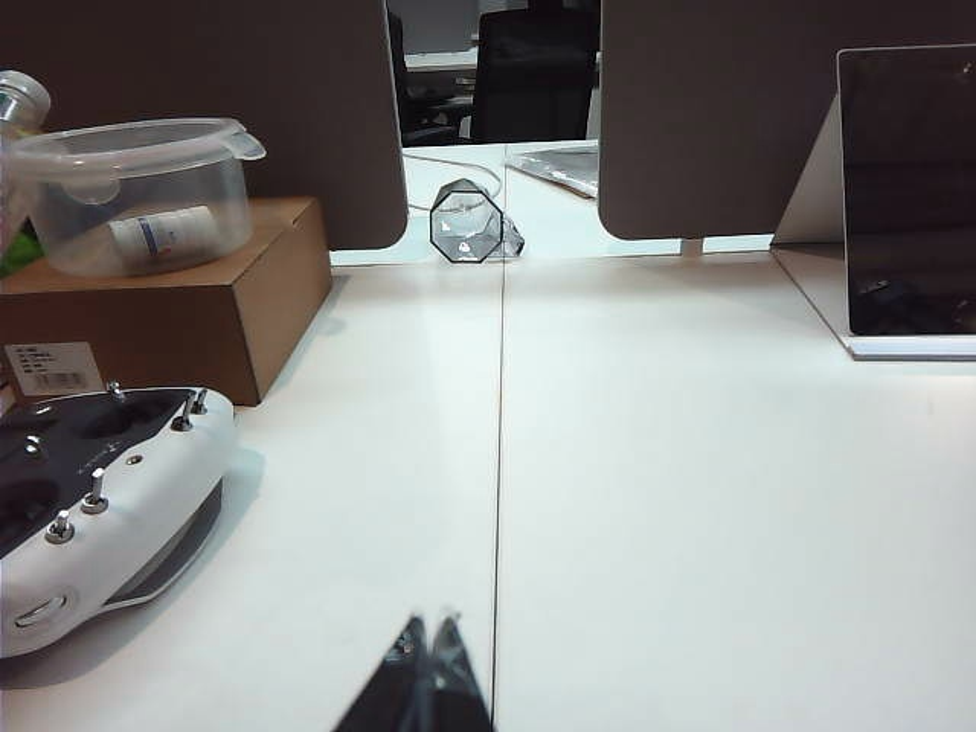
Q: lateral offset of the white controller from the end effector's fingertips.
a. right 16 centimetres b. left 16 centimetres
b
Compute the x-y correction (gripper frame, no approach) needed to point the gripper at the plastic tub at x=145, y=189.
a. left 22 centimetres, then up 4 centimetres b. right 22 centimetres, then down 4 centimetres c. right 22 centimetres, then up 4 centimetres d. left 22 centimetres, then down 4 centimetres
d
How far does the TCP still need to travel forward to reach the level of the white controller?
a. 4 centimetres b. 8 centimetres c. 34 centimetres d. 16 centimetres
d
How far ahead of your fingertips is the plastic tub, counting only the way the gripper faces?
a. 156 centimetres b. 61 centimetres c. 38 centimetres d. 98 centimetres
c
